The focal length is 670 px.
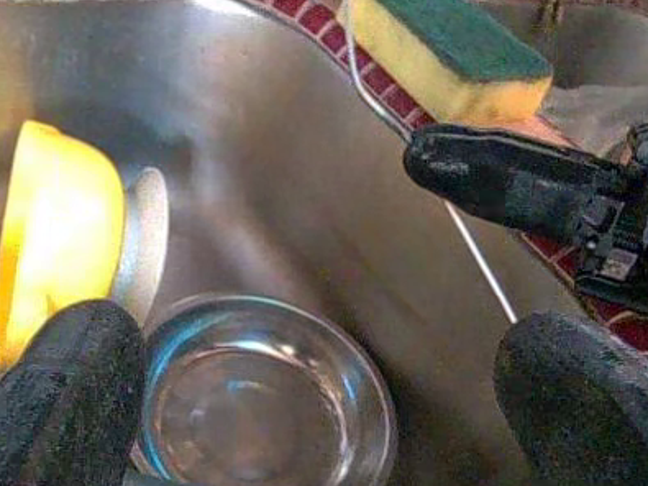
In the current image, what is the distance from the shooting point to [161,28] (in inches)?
13.53

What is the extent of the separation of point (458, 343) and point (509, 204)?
3.85 inches

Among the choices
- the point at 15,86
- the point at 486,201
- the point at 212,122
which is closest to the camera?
the point at 486,201

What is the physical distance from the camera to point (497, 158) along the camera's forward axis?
0.232 m

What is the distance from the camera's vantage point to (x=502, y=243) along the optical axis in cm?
28.5

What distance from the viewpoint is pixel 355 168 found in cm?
34.2

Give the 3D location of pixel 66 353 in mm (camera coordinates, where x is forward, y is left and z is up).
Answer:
(78, 31, -13)

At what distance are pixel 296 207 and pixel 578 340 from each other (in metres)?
0.297

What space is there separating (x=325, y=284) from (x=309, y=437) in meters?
0.088

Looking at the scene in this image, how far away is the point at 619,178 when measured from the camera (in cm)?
22.4

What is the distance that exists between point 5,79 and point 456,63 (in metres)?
0.211

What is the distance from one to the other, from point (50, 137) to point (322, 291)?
0.166 metres

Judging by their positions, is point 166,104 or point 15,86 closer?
point 15,86

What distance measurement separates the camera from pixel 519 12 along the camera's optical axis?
0.537 meters

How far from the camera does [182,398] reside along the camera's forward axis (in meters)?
0.315

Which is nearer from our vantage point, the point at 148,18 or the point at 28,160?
the point at 28,160

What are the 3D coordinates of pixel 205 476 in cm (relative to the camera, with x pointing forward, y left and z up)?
(29.4, 5.4, -10.7)

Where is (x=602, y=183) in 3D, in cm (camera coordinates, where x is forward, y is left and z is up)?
(22.4, -9.1, 1.9)

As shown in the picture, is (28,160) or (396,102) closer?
(28,160)

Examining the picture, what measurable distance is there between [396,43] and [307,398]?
0.593ft

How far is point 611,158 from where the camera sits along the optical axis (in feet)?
0.804

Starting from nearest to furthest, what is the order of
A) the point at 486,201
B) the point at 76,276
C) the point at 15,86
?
the point at 486,201 → the point at 76,276 → the point at 15,86

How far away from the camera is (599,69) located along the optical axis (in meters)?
0.653
